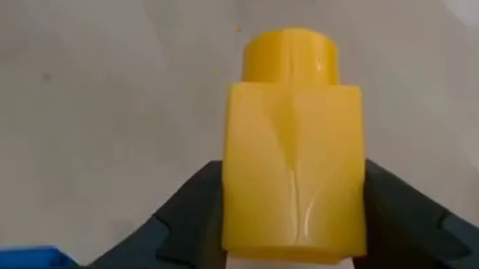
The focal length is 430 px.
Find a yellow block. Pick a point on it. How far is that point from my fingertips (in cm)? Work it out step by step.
Where the fingertips would meet: pixel (285, 176), depth ≈ 10.9 cm
Yellow block: pixel (296, 149), depth ≈ 9.3 cm
Ahead = object depth - fingertip depth = 9.3 - 10.9 = -1.6 cm
Right of the fingertips ≈ 0.1 cm
Down from the fingertips ≈ -0.8 cm
Total distance = sqrt(ahead^2 + right^2 + down^2) = sqrt((-1.6)^2 + 0.1^2 + (-0.8)^2) = 1.8 cm
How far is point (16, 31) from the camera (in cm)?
21.4
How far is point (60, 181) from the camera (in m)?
0.170
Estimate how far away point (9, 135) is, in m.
0.182
